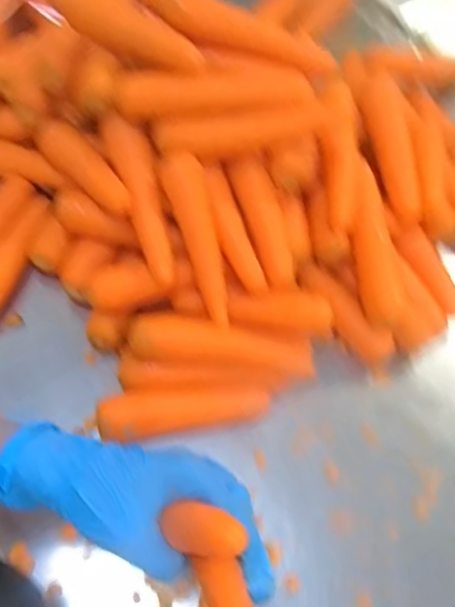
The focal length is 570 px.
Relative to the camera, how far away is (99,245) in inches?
24.55

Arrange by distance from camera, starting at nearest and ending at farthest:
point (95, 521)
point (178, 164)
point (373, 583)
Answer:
point (95, 521) → point (373, 583) → point (178, 164)

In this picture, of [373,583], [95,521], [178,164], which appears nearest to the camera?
[95,521]

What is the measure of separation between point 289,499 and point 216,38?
464mm

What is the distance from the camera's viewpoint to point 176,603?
19.32 inches

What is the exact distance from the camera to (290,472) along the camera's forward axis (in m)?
0.565

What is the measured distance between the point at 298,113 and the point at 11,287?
1.166ft

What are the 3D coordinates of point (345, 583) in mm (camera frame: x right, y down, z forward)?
(113, 268, 522)

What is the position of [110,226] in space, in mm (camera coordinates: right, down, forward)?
(-125, -79, 614)

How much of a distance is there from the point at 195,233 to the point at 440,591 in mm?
422

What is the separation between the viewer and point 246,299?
0.587 meters

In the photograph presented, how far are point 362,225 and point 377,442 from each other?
229mm

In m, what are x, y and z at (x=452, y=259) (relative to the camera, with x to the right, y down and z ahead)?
(0.270, -0.049, 0.705)

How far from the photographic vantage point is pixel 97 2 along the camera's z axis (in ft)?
1.942

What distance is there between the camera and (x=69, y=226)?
2.053ft

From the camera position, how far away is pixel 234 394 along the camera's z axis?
23.02 inches

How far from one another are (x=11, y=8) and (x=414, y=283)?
2.037ft

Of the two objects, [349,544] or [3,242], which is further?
[3,242]

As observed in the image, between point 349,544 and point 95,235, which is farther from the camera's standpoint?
point 95,235

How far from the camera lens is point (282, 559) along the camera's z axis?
1.721 feet

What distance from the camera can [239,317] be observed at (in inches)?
23.21

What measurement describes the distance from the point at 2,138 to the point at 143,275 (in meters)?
0.278

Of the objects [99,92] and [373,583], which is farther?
[99,92]
